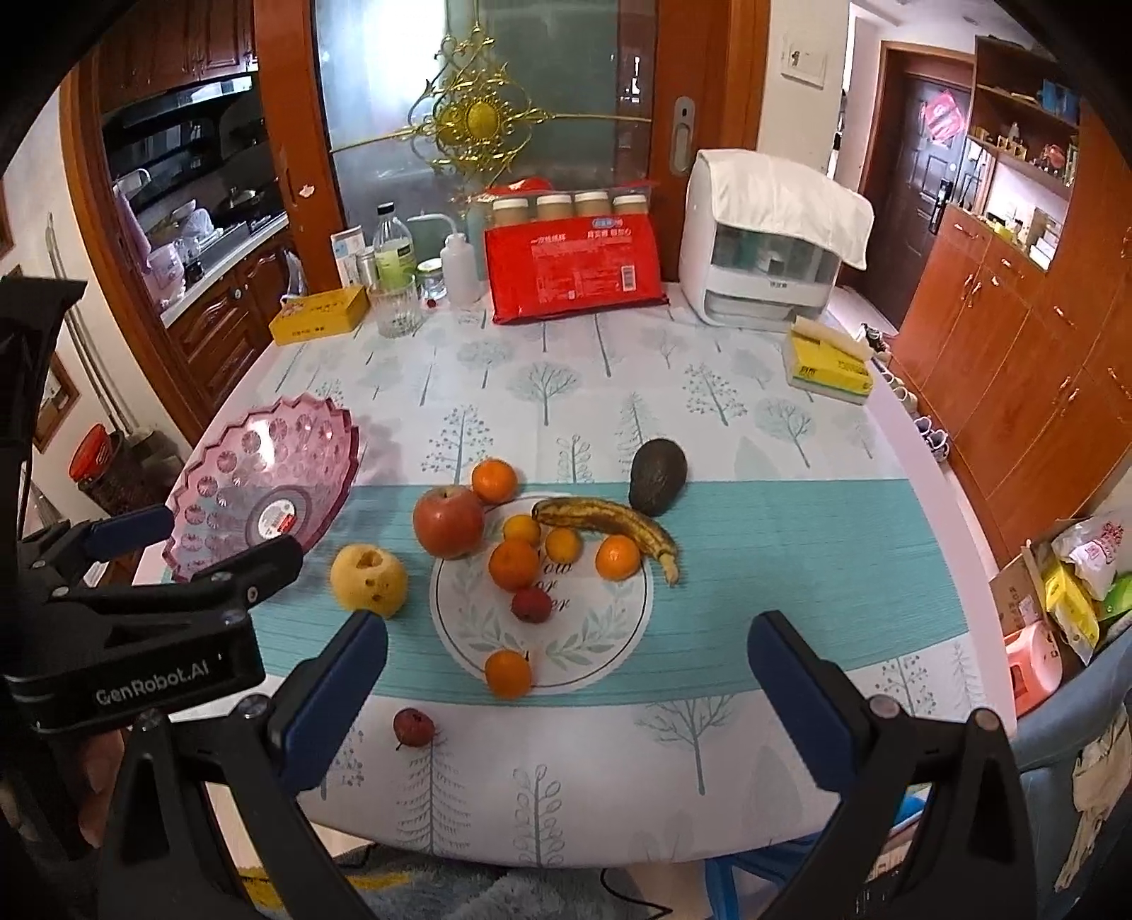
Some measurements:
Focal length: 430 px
If the dark avocado were pushed toward the left edge of the photo, would it get horizontally farther from the red apple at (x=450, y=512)?
No.

Moving from the red apple to the dark avocado, does the horizontal pixel coordinate increase?
Yes.

